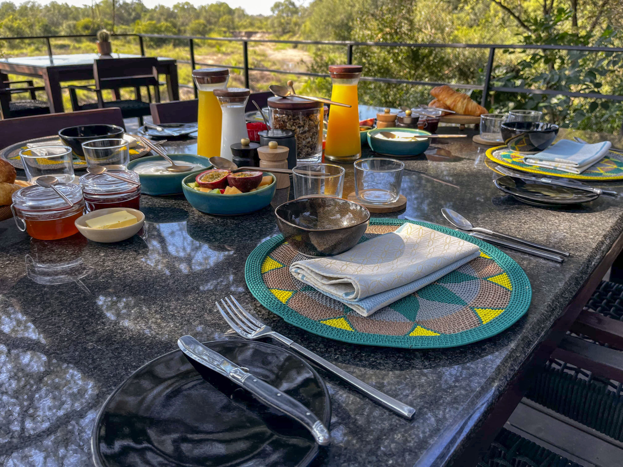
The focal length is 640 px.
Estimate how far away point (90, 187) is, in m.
0.956
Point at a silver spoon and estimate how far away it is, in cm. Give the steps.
Position in the image: (468, 226)
Opposite edges: (441, 212), (567, 256)
Apparent size = √((567 − 441)² + (256 − 212)²) = 133 px
Actual size ≈ 19.8 cm
Depth = focal length × actual size / apparent size = 640 × 19.8 / 133 = 95.3 cm
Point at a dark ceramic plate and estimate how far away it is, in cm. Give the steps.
Position in the image: (543, 192)
Opposite edges: (495, 184), (596, 198)
Apparent size = √((596 − 495)² + (198 − 184)²) = 102 px
Actual size ≈ 17.3 cm
Depth = focal length × actual size / apparent size = 640 × 17.3 / 102 = 108.5 cm
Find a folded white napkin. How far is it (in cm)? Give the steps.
Position in the image: (385, 267)
Opposite edges: (297, 278), (476, 246)
Apparent size = √((476 − 297)² + (278 − 246)²) = 182 px
Actual size ≈ 21.4 cm
Depth = focal length × actual size / apparent size = 640 × 21.4 / 182 = 75.3 cm
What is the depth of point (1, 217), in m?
0.956
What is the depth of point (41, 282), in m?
0.788
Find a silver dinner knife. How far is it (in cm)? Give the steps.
Position in the image: (255, 387)
Opposite edges: (180, 338), (329, 435)
Apparent size = √((329 − 180)² + (435 − 338)²) = 178 px
Actual size ≈ 15.8 cm
Depth = focal length × actual size / apparent size = 640 × 15.8 / 178 = 56.8 cm
